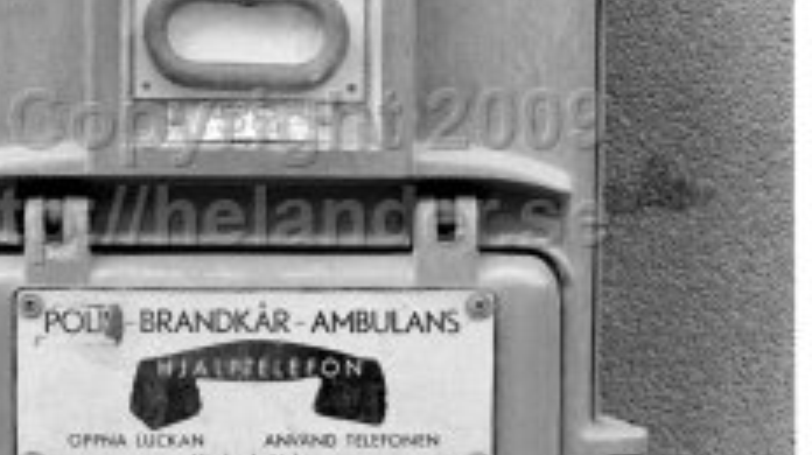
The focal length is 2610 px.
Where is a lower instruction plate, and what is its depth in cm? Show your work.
Pixel: (253, 383)
Edges: (19, 383), (491, 383)
Span in pixels = 491 - 19 = 472 px
True span: about 20.3 cm
Depth = focal length * true span / span in pixels = 2610 * 20.3 / 472 = 112.3 cm
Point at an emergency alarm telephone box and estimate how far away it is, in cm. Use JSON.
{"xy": [250, 152], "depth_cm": 111.6}
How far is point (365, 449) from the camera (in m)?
1.122
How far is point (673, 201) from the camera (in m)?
1.294
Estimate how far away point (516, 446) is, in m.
1.125
